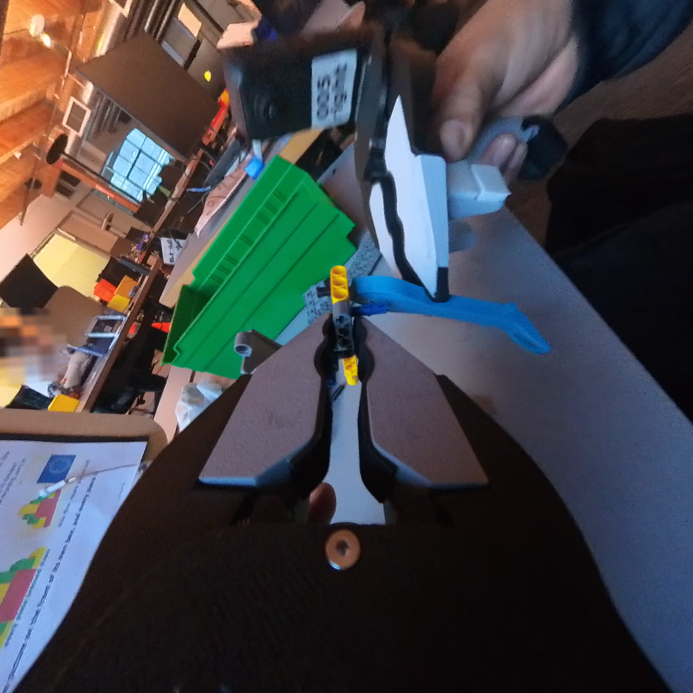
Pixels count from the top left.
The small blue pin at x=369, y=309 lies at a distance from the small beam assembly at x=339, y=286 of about 1.7 cm.
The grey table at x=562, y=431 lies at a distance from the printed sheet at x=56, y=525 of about 45.5 cm.
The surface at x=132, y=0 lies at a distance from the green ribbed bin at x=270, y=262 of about 723.1 cm.
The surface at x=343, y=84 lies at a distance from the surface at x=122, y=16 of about 750.1 cm.
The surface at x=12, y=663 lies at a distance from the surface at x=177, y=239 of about 353.5 cm.
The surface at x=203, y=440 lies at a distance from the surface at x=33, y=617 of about 36.9 cm.
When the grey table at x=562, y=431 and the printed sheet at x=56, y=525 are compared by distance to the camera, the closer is the grey table.
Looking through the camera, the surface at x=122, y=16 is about 454.9 cm away.
